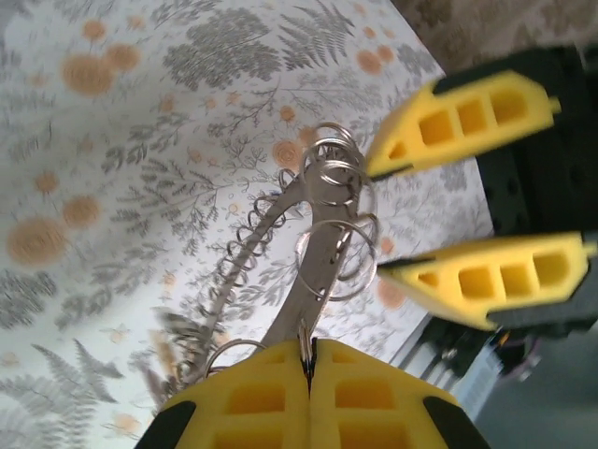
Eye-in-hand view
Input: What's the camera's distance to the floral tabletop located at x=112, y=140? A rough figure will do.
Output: 352 millimetres
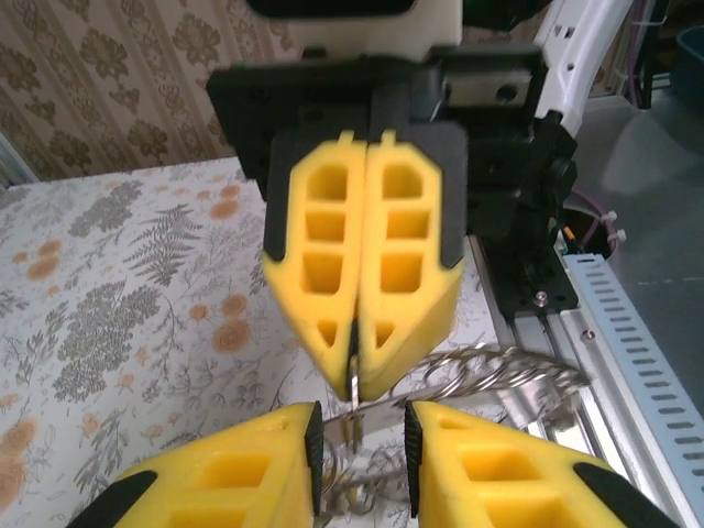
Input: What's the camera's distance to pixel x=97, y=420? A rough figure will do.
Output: 382 millimetres
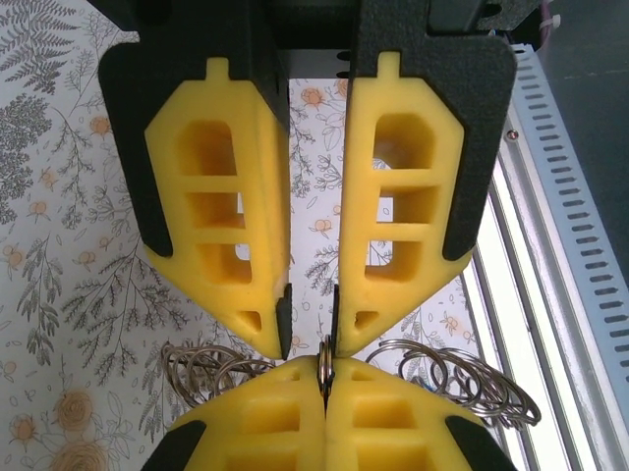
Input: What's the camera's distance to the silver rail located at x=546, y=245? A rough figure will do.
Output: 317 millimetres
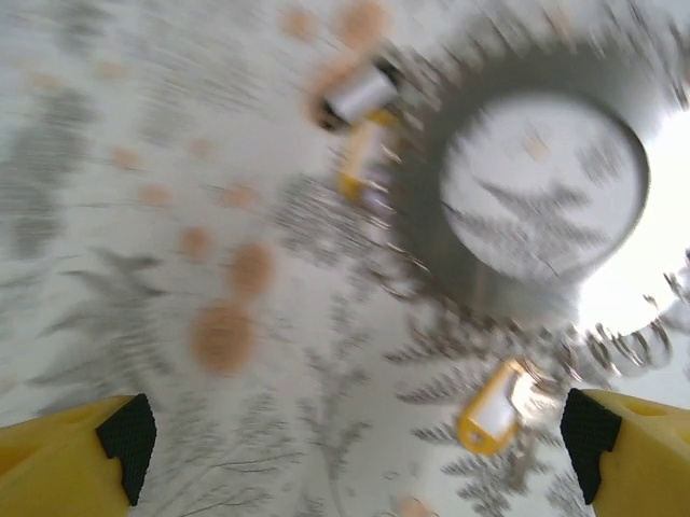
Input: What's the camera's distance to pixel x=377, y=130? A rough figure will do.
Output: 218 millimetres
